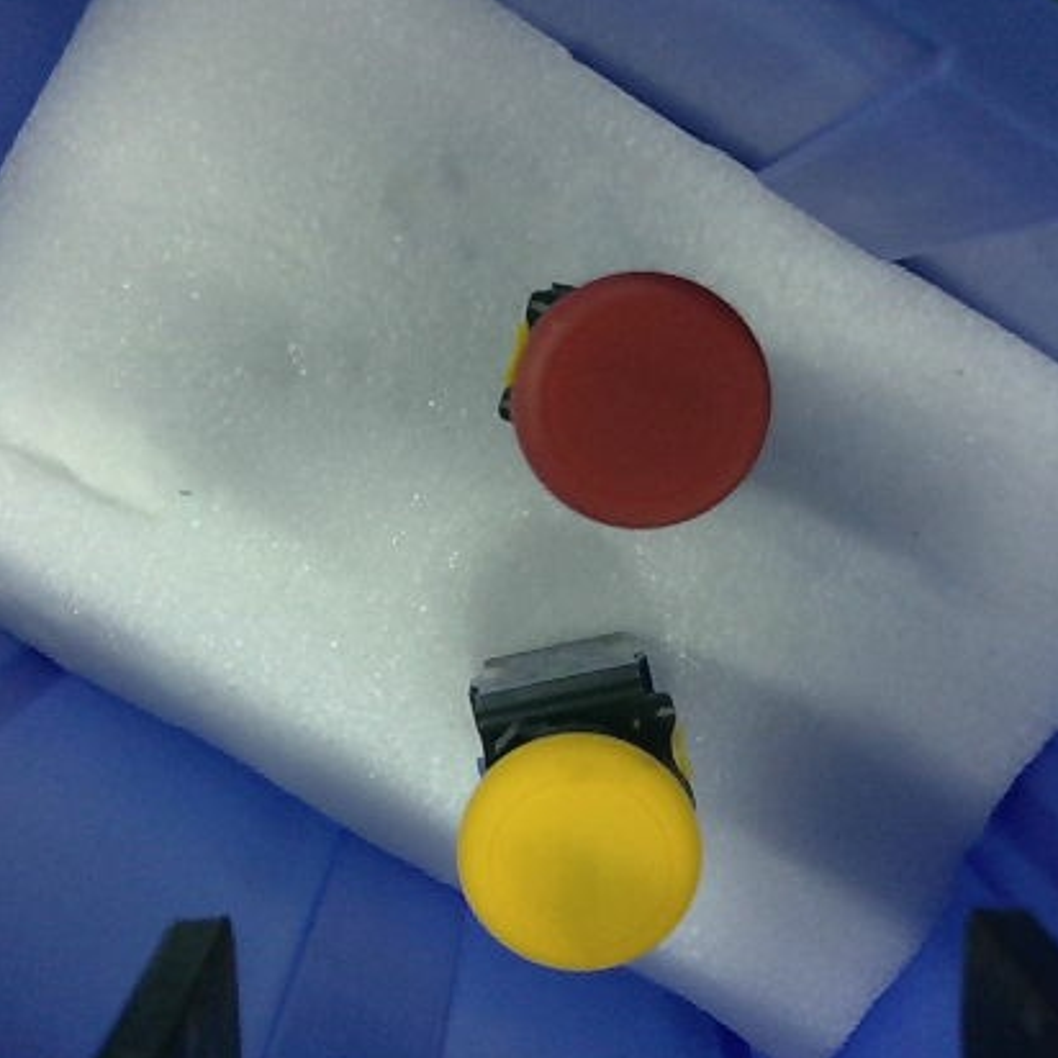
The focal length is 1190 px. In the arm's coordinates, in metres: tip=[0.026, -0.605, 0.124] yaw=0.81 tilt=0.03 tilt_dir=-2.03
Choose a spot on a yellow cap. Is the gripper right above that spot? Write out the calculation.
Yellow cap: at (579, 846)
Going straight down, the gripper lands at: (583, 863)
Gap right in the picture ~ 0.000 m
Gap up in the picture ~ 0.003 m
Picture right, in the arm's axes = (cos(yaw), sin(yaw)) = (cos(0.81), sin(0.81)) = (0.689, 0.724)
Picture up, in the arm's axes = (-sin(yaw), cos(yaw)) = (-0.724, 0.689)
Move = gap right * picture right + gap up * picture up = 0.000 * (0.689, 0.724) + 0.003 * (-0.724, 0.689) = (-0.002, 0.002) m
Goal = tip + move = (0.026, -0.605) + (-0.002, 0.002) = (0.024, -0.603) m
Length of the move = sqrt((-0.002)**2 + 0.002**2) = 0.003 m
Lined up (within 0.02 m)? 0.003 < 0.02, so yes
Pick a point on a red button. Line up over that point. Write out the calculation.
Red button: at (640, 383)
Going straight down, the gripper lands at: (583, 863)
Gap right in the picture ~ 0.010 m
Gap up in the picture ~ 0.074 m
Picture right, in the arm's axes = (cos(yaw), sin(yaw)) = (cos(0.81), sin(0.81)) = (0.689, 0.724)
Picture up, in the arm's axes = (-sin(yaw), cos(yaw)) = (-0.724, 0.689)
Move = gap right * picture right + gap up * picture up = 0.010 * (0.689, 0.724) + 0.074 * (-0.724, 0.689) = (-0.047, 0.058) m
Goal = tip + move = (0.026, -0.605) + (-0.047, 0.058) = (-0.021, -0.547) m
Length of the move = sqrt((-0.047)**2 + 0.058**2) = 0.075 m
Lined up before moving (within 0.02 m)? 0.075 >= 0.02, so no
